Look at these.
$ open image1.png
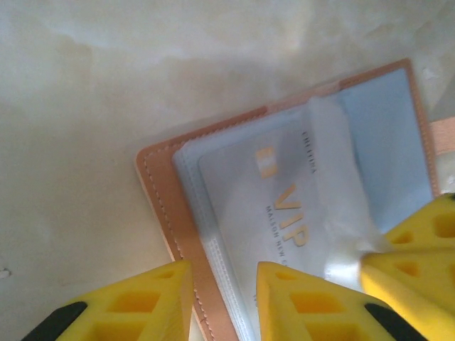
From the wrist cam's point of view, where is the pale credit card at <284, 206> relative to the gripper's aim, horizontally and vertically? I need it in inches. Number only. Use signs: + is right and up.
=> 1, 0
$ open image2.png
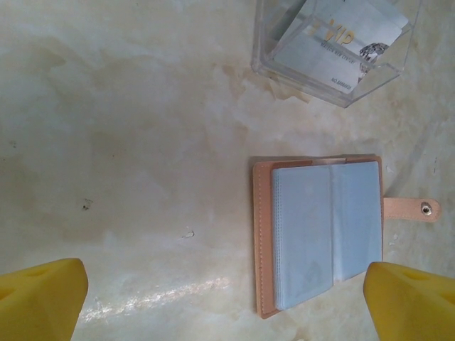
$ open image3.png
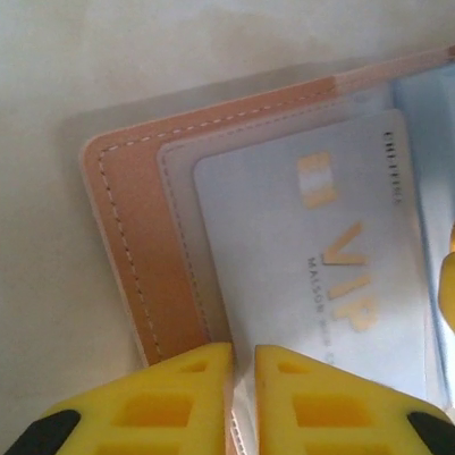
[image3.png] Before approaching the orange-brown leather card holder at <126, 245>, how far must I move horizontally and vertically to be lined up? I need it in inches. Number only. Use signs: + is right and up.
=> -1, 1
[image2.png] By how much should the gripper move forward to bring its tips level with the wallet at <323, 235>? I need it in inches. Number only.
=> 4
